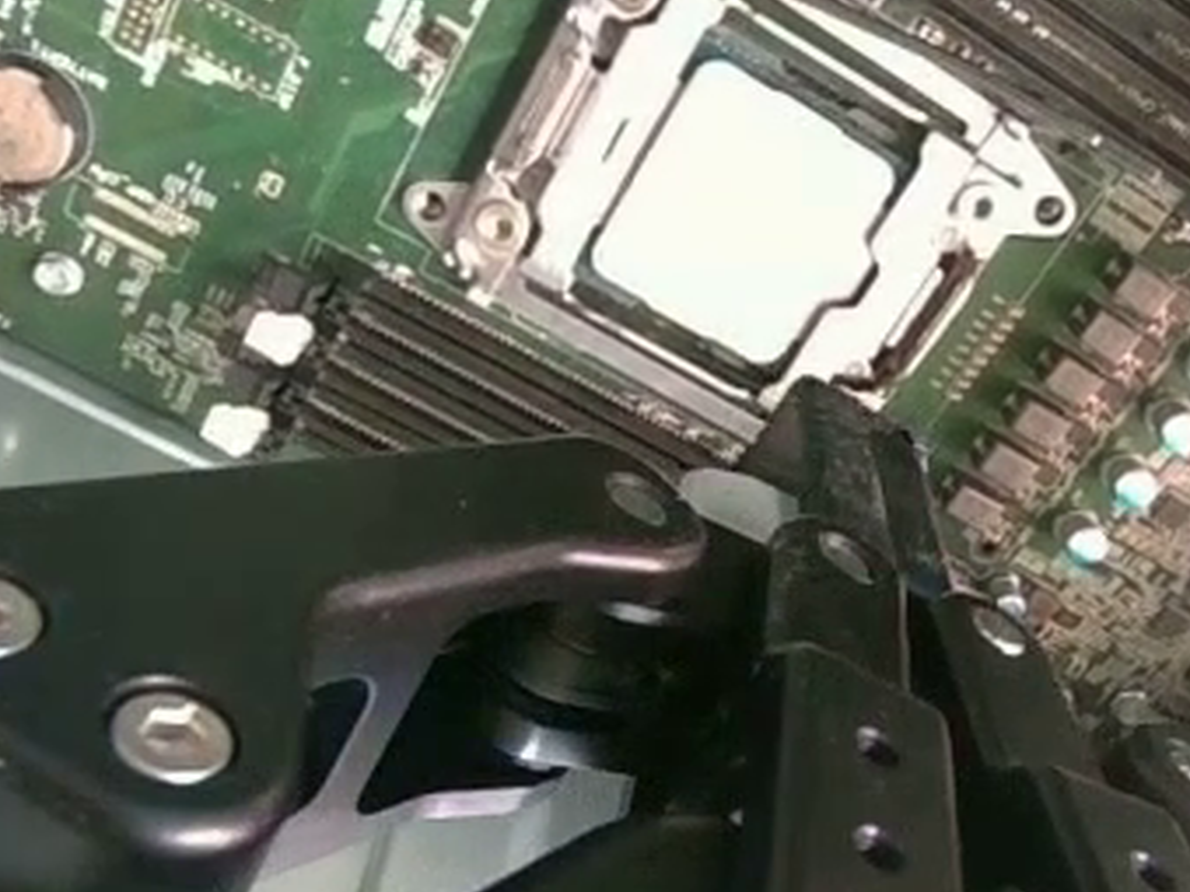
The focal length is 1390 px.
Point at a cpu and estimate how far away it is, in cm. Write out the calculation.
Location: (743, 211)
Edge pixels: (688, 329), (816, 112)
Size in pixels = √((816 - 688)² + (329 - 112)²) = 252 px
True size ≈ 4.4 cm
Distance from the camera = focal length × true size / size in pixels = 1390 × 4.4 / 252 = 24.3 cm
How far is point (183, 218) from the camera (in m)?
0.248
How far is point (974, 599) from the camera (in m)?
0.134
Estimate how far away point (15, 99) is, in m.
0.232
